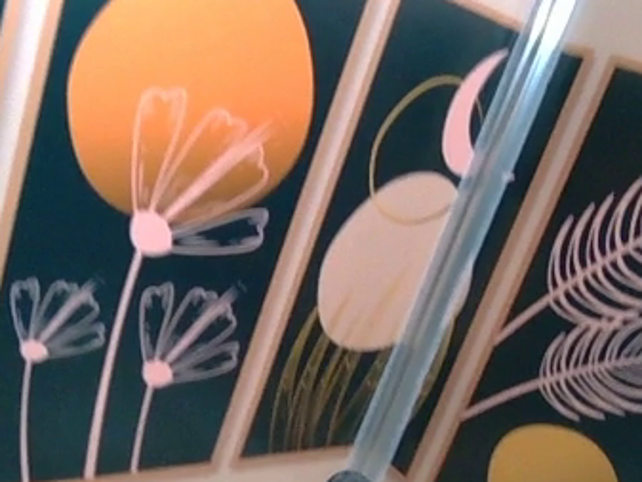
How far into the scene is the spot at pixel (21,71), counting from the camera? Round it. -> 60 cm.
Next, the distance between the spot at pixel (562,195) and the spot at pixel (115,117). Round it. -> 54 cm.
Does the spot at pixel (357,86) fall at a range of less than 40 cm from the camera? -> No.
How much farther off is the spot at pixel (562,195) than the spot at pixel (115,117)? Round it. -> 26 cm.
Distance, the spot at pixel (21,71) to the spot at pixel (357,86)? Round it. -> 36 cm.
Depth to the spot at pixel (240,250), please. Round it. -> 82 cm.
